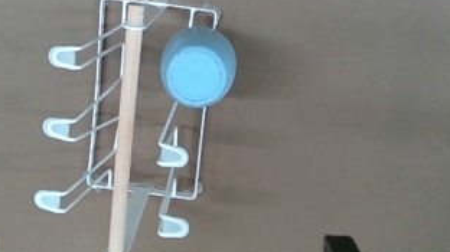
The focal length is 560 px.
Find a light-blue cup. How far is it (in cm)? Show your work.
Pixel: (199, 58)
Opposite edges: (198, 28), (198, 107)
Size in pixels = 107 - 28 = 79 px
Real size: about 7.2 cm
Depth = focal length * real size / size in pixels = 560 * 7.2 / 79 = 51.0 cm
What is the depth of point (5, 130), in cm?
68.4
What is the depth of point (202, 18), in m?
0.638
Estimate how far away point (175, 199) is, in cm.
68.4
